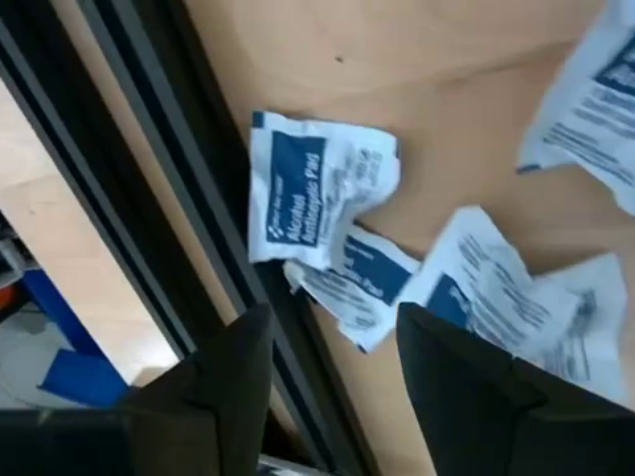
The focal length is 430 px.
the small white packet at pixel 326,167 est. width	4.1 cm
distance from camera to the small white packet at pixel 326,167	12.9 cm
